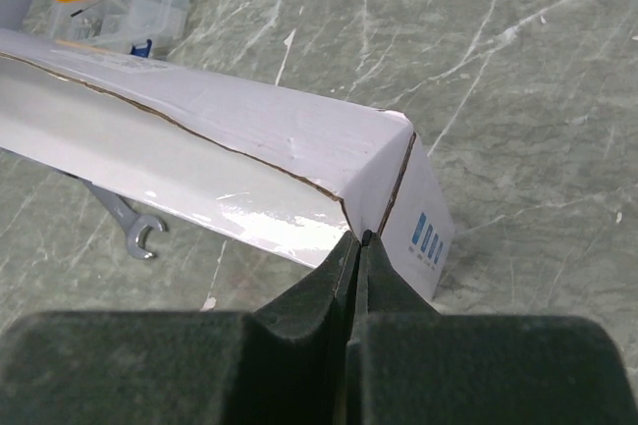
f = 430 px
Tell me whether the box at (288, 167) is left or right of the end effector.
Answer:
left
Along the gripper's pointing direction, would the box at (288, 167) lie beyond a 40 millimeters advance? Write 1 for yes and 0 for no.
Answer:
0
